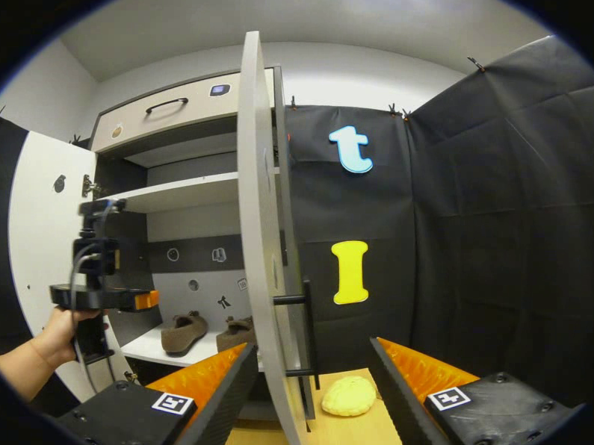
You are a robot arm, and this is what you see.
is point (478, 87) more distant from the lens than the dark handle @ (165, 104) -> Yes.
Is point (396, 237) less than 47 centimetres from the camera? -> No.
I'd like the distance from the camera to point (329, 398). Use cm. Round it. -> It's roughly 55 centimetres from the lens.
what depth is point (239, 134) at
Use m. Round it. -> 0.19 metres, roughly.
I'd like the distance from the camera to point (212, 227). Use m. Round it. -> Looks like 0.73 metres.
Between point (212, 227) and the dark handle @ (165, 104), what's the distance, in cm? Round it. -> Estimated: 45 centimetres.
